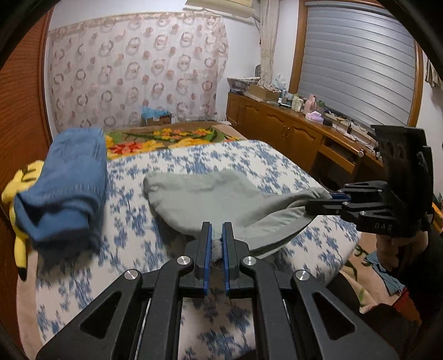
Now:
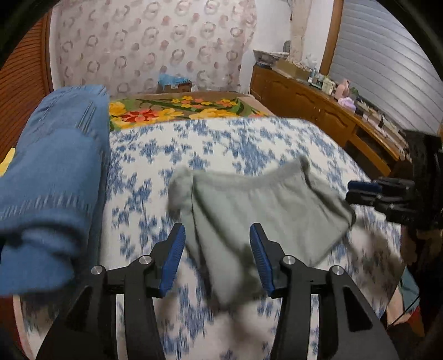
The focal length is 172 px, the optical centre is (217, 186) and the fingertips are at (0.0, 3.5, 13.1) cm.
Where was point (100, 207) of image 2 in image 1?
[103, 202]
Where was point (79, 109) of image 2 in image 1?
[90, 145]
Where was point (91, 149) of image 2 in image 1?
[100, 168]
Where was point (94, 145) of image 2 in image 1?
[102, 165]
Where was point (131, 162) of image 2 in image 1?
[121, 179]
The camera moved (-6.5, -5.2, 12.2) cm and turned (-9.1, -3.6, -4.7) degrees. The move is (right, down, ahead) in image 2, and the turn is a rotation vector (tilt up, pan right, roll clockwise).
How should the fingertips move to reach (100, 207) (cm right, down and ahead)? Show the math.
In image 1: (103, 202)
Lens distortion: significant, but it mostly cancels in the depth
With the camera's turn undone = (103, 202) rotated by (9.1, 3.6, 4.7) degrees = (118, 166)
Parallax in y = 166 - 207 = -41 px
Pixels from centre = 166 - 186 = -20 px
Depth = (focal length * move down - pixels from centre * move ahead) / parallax = (172 * (-5.2) - (-20) * 12.2) / (-41) = (-894.4 - (-244)) / (-41) = -650.4 / (-41) = 15.9 cm
Right of the camera ~ -13.0 cm
Down from the camera ~ 2.4 cm
Offset = (right, down, depth) - fingertips = (-13.0, 2.4, 15.9) - (0.0, 3.5, 13.1) = (-13.0, -1.1, 2.8) cm
If I closed now, would that point be between the fingertips? no
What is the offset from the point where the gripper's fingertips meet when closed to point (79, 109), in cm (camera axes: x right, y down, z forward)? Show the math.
In image 1: (90, 145)
Lens distortion: too large to triangulate
Depth ~ 12.5 cm
Right of the camera ~ -14.8 cm
Down from the camera ~ -8.3 cm
Offset = (right, down, depth) - fingertips = (-14.8, -8.3, 12.5) - (0.0, 3.5, 13.1) = (-14.8, -11.8, -0.6) cm
If I closed now, would that point be between the fingertips? no
